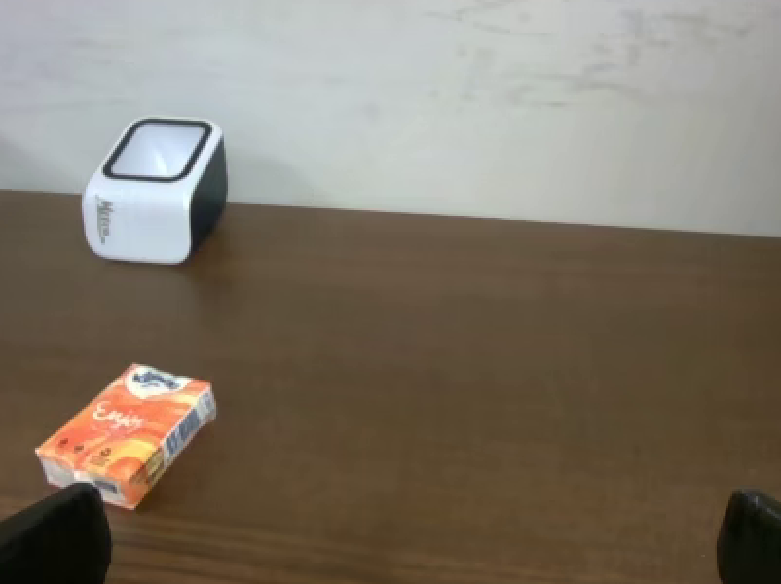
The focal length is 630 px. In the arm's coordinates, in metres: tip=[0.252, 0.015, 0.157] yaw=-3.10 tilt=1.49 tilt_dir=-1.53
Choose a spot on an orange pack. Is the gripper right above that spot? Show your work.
Orange pack: pixel (115, 446)
Going straight down, the gripper lands: below the picture
Error right in the picture ≈ -0.138 m
Error up in the picture ≈ 0.157 m
Picture right, in the arm's axes = (cos(yaw), sin(yaw)) = (cos(-3.10), sin(-3.10)) = (-0.999, -0.042)
Picture up, in the arm's axes = (-sin(yaw), cos(yaw)) = (0.042, -0.999)
Move = error right × picture right + error up × picture up = -0.138 × (-0.999, -0.042) + 0.157 × (0.042, -0.999) = (0.144, -0.151) m
Goal = tip + move = (0.252, 0.015) + (0.144, -0.151) = (0.396, -0.136) m
Length of the move = √(0.144² + (-0.151)²) = 0.209 m
Lined up (within 0.02 m)? 0.209 ≥ 0.02, so no
